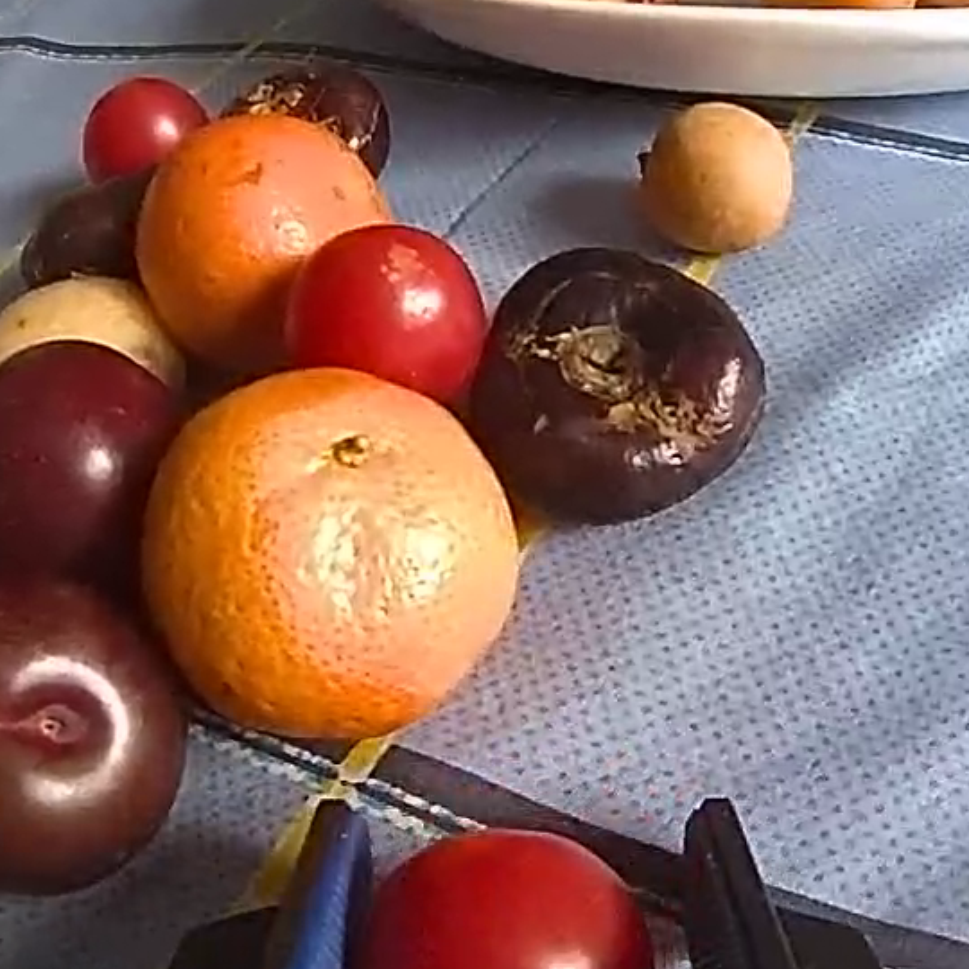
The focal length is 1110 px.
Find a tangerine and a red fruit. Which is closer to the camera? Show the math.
Tangerine: pixel (325, 533), depth ~ 12.1 cm
Red fruit: pixel (137, 121), depth ~ 21.3 cm
Compare the depths: 12.1 < 21.3
Closer: tangerine
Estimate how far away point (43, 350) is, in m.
0.14
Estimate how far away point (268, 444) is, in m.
0.12
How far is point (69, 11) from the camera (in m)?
0.34
